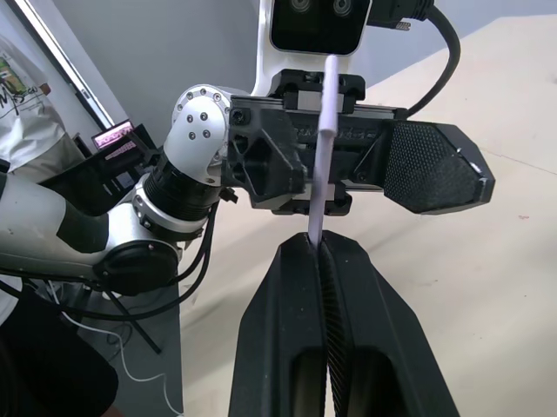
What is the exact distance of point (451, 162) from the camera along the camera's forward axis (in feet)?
0.306

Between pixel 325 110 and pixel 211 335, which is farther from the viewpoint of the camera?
pixel 211 335

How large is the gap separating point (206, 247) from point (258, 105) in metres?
0.221

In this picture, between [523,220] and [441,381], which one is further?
[523,220]

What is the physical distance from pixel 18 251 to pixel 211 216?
148mm

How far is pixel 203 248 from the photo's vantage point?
33.4cm

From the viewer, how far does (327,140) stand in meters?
0.083

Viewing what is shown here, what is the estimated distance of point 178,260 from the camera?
316mm

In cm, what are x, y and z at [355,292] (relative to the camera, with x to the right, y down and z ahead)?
(1.5, 1.7, 6.8)

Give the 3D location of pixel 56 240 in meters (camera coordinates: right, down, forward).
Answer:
(-0.167, 0.026, 0.254)

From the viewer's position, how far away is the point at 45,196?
260mm

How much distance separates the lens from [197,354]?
312 millimetres

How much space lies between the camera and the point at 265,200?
112mm

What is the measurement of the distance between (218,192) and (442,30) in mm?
194

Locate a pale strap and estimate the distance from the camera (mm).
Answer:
(320,152), 85 mm

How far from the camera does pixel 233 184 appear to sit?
0.462ft

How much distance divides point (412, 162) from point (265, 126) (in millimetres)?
51

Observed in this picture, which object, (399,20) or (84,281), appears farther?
(84,281)
